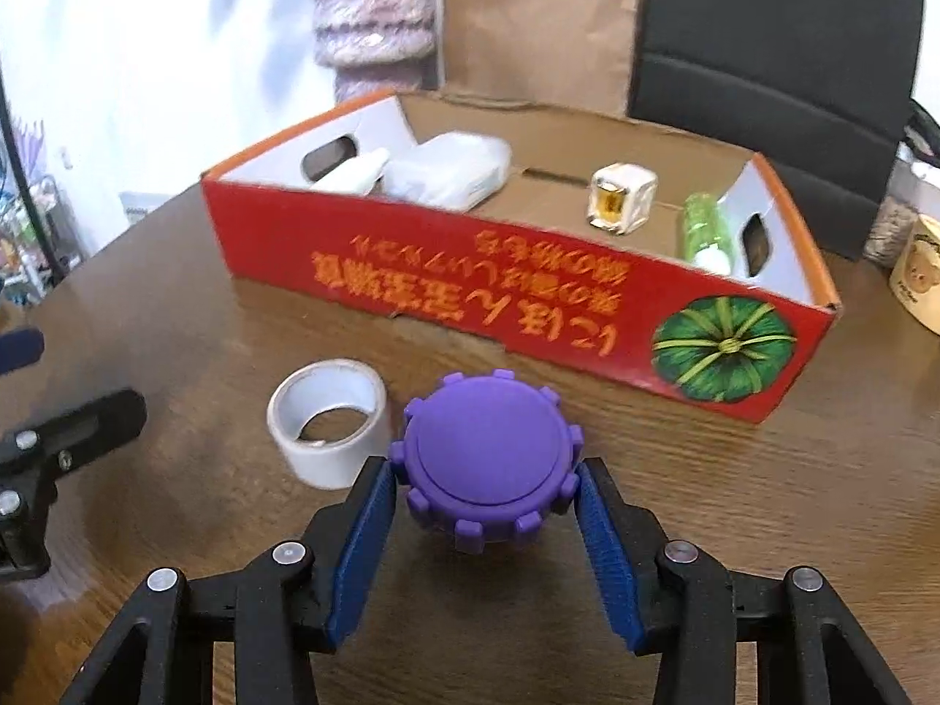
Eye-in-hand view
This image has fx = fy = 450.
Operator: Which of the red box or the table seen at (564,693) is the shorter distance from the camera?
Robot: the table
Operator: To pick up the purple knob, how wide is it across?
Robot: 0.050 m
